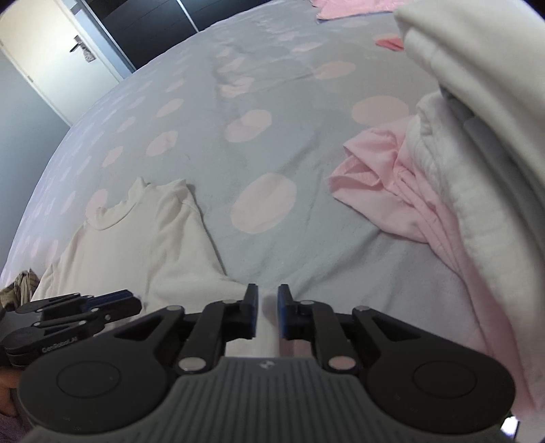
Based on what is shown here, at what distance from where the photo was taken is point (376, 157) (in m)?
0.206

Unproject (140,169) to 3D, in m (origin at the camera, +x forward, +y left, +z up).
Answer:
(0.404, 0.223, 0.105)

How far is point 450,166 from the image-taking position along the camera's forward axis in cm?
10.5

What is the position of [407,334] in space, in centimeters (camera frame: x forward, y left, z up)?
(6.6, -4.3, -3.2)

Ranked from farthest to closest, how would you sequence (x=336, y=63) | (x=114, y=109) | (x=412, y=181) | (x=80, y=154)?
1. (x=114, y=109)
2. (x=80, y=154)
3. (x=336, y=63)
4. (x=412, y=181)

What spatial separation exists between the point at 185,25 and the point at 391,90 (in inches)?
87.78

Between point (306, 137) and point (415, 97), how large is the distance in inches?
6.25

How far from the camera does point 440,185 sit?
5.61 inches

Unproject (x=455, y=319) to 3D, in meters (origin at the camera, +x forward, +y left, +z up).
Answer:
(0.140, -0.136, -0.065)

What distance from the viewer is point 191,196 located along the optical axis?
0.292 meters

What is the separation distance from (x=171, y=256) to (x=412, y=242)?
0.737 feet

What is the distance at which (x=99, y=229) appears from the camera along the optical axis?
34.7cm

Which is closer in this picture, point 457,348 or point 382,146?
point 457,348

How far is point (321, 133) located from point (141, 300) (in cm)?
27.6

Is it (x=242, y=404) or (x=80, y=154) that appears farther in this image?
(x=80, y=154)

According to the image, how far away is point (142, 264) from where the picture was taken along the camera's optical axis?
0.271m

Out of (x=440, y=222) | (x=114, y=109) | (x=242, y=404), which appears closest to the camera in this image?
(x=242, y=404)

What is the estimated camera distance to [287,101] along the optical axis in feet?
1.111

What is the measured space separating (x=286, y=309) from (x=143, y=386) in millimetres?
70

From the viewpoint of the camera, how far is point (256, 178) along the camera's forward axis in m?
0.280

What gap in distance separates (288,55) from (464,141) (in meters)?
0.464

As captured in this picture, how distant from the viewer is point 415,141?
0.514 feet

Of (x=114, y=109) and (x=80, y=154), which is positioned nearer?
(x=80, y=154)
